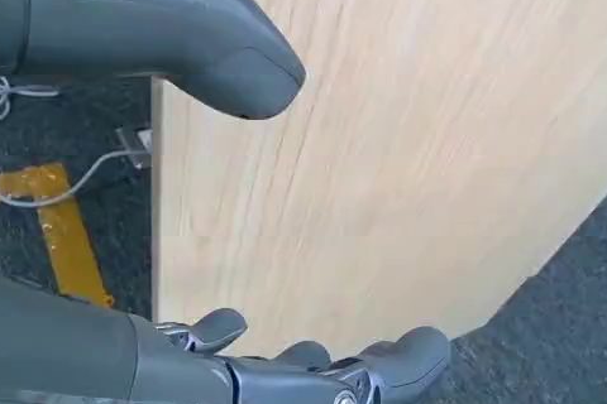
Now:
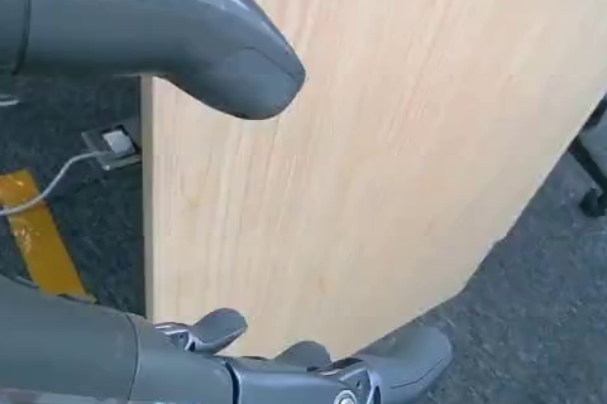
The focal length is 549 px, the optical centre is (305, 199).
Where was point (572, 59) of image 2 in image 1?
out of view
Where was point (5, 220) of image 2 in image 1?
[35, 212]
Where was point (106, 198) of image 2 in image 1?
[135, 197]
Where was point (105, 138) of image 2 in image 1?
[139, 136]
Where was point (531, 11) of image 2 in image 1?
[584, 53]
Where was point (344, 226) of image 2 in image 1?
[365, 261]
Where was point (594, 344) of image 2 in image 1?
out of view
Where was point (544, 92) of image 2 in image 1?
[592, 134]
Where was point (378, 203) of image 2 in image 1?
[403, 240]
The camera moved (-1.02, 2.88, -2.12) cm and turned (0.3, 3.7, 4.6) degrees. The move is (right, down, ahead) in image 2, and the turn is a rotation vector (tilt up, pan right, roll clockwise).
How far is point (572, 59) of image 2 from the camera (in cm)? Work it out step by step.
Same point in image 1: out of view, so can't triangulate
Estimated depth ≈ 54.5 cm
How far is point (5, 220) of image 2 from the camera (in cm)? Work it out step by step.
Same point in image 1: (35, 212)
Lens distortion: small
With the camera's turn undone = (35, 212) rotated by (-0.3, -3.7, -4.6) degrees = (-8, 239)
Parallax in y = 239 - 220 = 19 px
Pixels from centre = 239 - 199 = 40 px
Depth = (focal length × move down - pixels from centre × move ahead) / parallax = (549 × 2.88 - 40 × (-2.12)) / 19 = (1581.12 - (-84.8)) / 19 = 1665.92 / 19 = 87.7 cm
